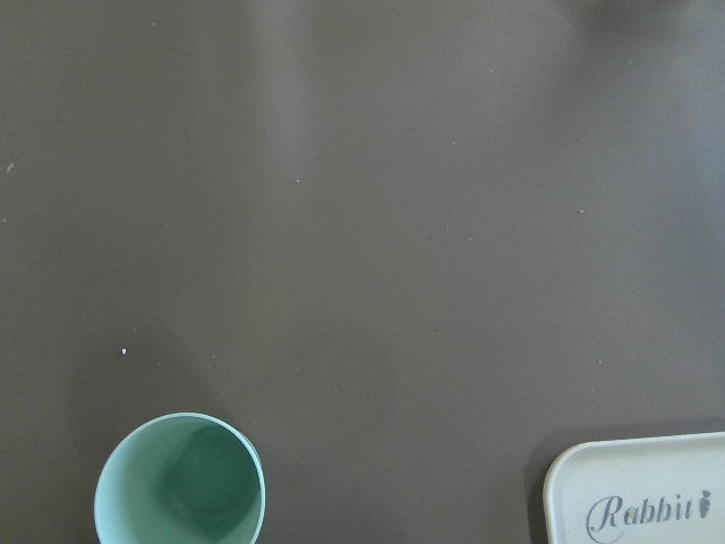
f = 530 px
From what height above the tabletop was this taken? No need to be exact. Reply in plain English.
It's 0.34 metres up.
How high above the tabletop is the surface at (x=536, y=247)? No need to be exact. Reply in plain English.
It's 0.00 metres up.
